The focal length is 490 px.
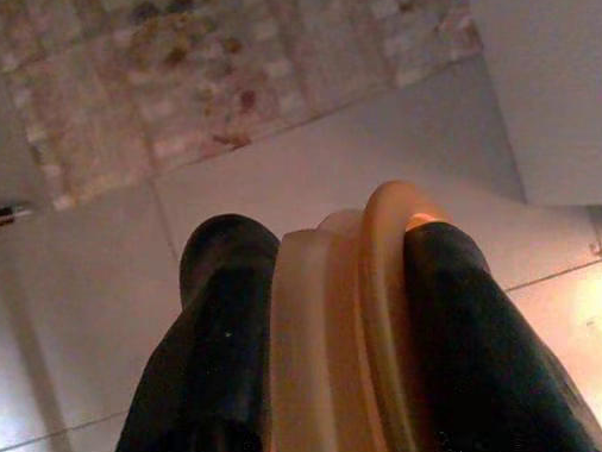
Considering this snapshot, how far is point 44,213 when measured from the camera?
66.6 centimetres

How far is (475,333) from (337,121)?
2.105 feet

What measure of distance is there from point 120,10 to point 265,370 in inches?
28.20

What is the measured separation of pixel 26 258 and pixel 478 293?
72.2 centimetres

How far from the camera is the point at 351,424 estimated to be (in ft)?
0.20

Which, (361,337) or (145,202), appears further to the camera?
(145,202)

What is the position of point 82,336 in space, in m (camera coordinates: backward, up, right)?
(-0.672, -0.153, -0.304)

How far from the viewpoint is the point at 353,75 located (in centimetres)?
68.0

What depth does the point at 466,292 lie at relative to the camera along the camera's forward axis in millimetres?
67

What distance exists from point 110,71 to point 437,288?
27.38 inches

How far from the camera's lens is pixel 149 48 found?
0.67 m

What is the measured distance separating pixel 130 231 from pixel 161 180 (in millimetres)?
84

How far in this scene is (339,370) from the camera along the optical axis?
6.6 centimetres

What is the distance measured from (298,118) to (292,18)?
14.0 cm

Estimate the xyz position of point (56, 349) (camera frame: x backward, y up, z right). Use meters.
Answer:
(-0.670, -0.171, -0.339)

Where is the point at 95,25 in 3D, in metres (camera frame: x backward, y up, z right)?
(-0.659, 0.276, -0.282)

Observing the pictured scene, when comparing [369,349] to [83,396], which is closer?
[369,349]

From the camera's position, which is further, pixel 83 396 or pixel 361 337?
pixel 83 396

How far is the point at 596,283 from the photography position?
704mm

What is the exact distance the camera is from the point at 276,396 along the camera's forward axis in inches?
2.55

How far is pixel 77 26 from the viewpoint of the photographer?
65.7cm
